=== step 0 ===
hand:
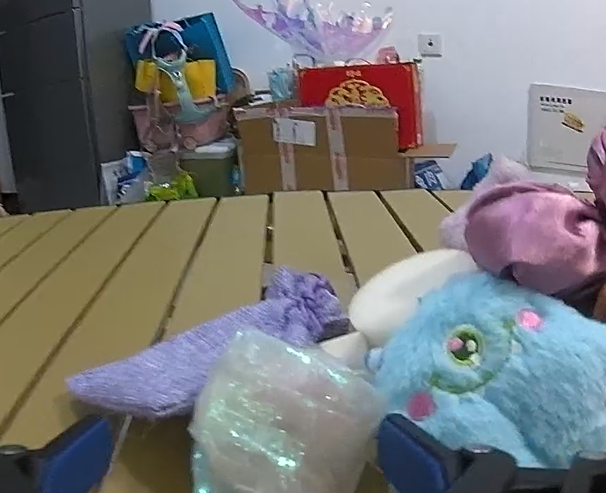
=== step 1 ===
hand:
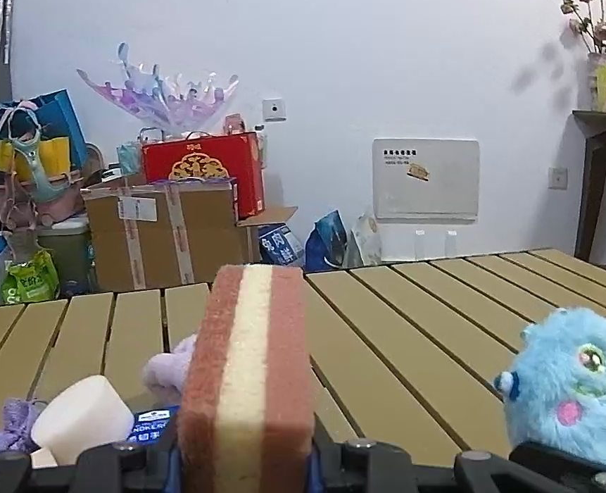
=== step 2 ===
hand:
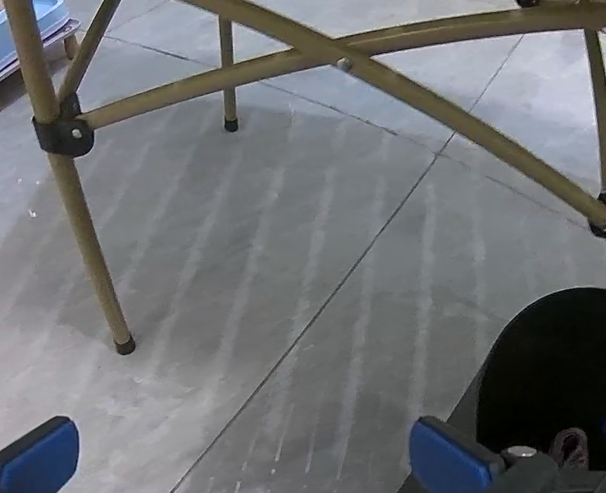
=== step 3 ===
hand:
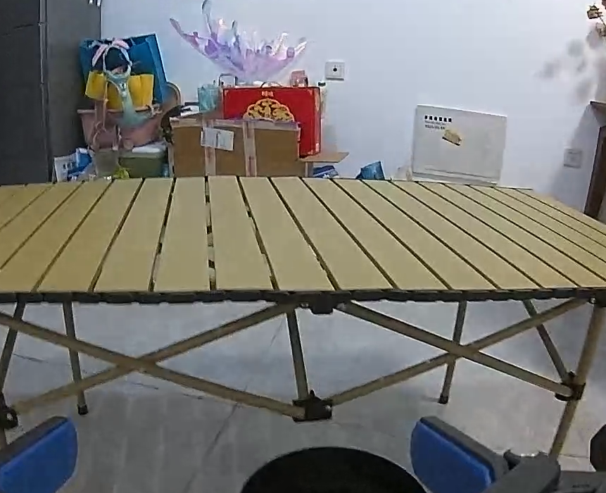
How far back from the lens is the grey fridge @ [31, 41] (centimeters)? Roughly 207.8 centimetres
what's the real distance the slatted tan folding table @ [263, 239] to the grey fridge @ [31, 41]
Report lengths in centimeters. Roughly 208.6 centimetres
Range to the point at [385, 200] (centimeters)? Roughly 90.2 centimetres
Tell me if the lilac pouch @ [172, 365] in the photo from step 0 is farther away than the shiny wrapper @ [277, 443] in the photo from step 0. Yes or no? Yes
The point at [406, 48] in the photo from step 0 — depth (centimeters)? Roughly 197.7 centimetres
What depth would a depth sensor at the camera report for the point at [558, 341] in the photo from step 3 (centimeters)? Roughly 150.3 centimetres
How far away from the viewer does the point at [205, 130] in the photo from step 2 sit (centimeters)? Roughly 85.2 centimetres
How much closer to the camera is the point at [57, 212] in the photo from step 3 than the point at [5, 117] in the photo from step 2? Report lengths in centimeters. 13.5 centimetres
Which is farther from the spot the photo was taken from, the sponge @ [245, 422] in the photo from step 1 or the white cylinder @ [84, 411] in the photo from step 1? The white cylinder
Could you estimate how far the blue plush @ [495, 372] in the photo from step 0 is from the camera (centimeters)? Roughly 15.5 centimetres
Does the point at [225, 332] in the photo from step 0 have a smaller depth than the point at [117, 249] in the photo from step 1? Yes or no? Yes
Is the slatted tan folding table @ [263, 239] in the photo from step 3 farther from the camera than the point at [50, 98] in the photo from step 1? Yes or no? No
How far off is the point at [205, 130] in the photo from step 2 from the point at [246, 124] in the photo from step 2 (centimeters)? Roughly 6.9 centimetres
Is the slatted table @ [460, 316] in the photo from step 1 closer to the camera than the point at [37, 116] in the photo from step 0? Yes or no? Yes
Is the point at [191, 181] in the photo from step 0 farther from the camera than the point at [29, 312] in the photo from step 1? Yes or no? Yes
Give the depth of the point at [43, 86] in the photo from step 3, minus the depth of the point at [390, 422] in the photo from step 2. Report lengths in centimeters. 160.2 centimetres
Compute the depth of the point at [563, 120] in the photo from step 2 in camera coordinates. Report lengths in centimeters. Roughly 95.1 centimetres
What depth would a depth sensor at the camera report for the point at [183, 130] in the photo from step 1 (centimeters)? Roughly 205.4 centimetres
